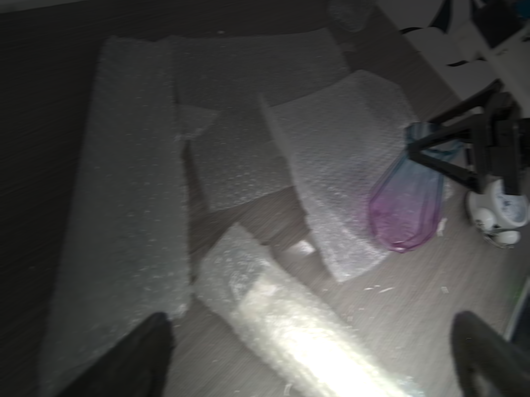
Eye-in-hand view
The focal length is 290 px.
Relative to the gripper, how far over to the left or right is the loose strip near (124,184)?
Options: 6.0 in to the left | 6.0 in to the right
6.0 in to the left
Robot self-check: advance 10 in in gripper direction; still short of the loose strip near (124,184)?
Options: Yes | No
No
